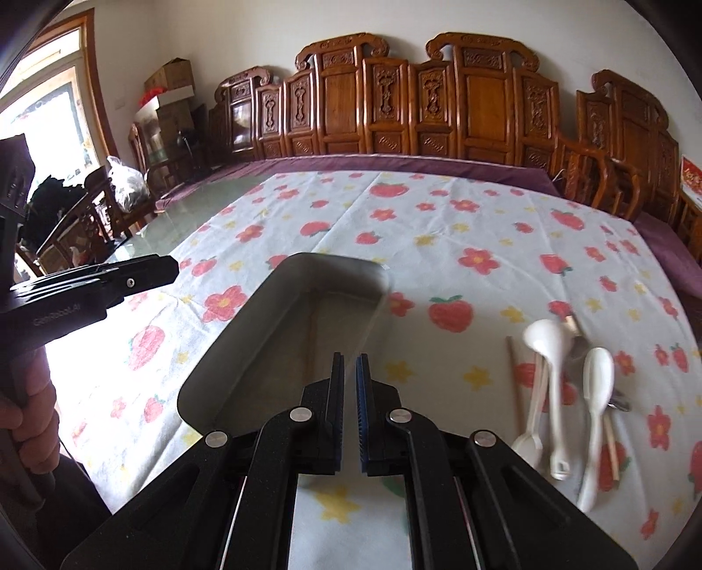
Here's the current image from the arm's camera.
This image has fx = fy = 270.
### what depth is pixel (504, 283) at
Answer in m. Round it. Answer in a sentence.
The distance between the lens and pixel (504, 283) is 0.29 m.

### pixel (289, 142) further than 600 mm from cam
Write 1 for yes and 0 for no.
1

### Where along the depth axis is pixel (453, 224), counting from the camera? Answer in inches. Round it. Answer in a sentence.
Pixel (453, 224) has a depth from the camera of 16 in.

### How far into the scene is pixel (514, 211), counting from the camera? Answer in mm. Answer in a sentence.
The z-distance from the camera to pixel (514, 211) is 417 mm.

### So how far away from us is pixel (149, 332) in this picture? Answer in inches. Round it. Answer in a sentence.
From the lens, pixel (149, 332) is about 12 in away.

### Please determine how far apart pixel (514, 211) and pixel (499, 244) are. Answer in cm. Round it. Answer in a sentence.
Pixel (514, 211) and pixel (499, 244) sit about 14 cm from each other.

